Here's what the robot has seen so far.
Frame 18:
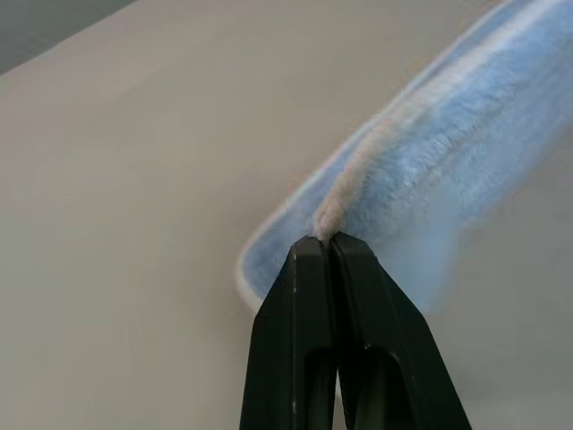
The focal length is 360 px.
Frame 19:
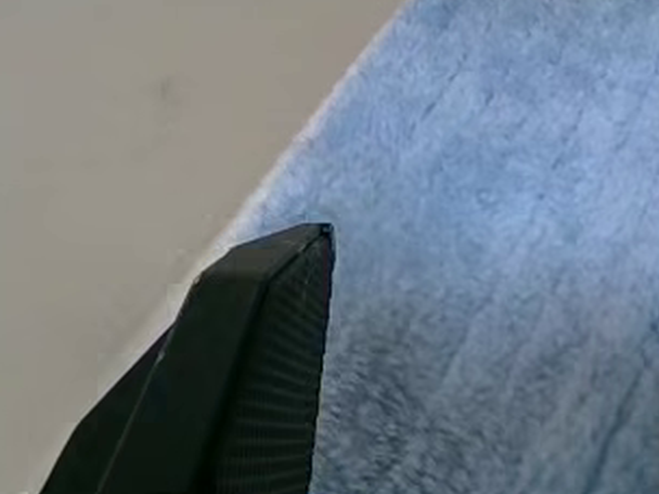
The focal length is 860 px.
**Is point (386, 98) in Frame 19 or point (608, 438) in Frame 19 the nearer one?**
point (608, 438) in Frame 19

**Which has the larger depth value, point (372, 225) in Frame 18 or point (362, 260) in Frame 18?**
point (372, 225) in Frame 18

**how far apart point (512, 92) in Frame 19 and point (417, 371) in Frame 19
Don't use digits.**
eight centimetres

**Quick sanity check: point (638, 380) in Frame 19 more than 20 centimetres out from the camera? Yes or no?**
no

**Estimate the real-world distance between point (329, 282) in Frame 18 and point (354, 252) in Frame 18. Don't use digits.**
one centimetre

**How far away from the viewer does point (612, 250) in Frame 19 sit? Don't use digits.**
sixteen centimetres

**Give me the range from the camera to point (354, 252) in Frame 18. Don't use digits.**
eight centimetres

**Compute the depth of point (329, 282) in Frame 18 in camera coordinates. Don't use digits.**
seven centimetres

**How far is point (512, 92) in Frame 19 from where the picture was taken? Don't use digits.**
nineteen centimetres

